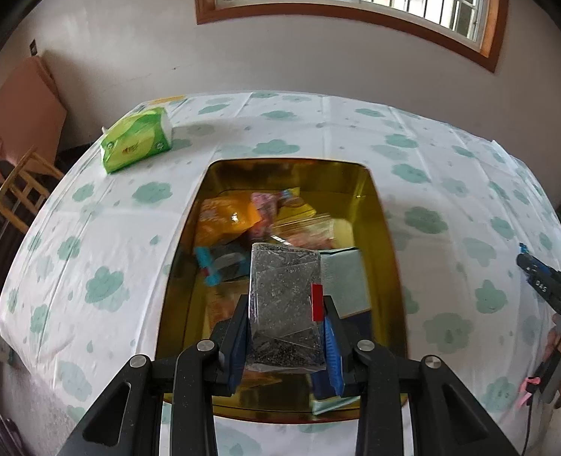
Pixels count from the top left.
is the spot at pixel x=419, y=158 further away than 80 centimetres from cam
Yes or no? no
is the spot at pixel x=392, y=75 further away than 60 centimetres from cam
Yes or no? yes
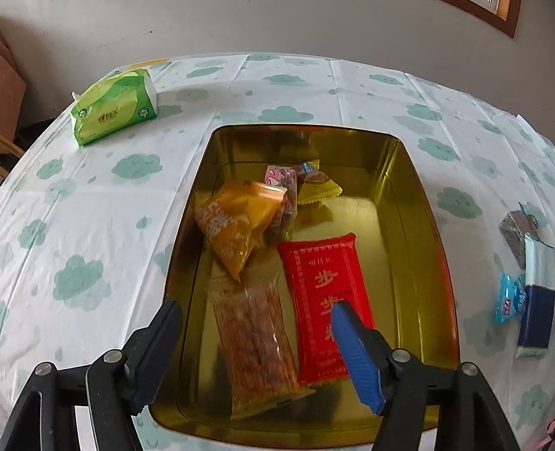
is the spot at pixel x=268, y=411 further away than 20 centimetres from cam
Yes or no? no
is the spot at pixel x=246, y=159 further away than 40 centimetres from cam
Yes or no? no
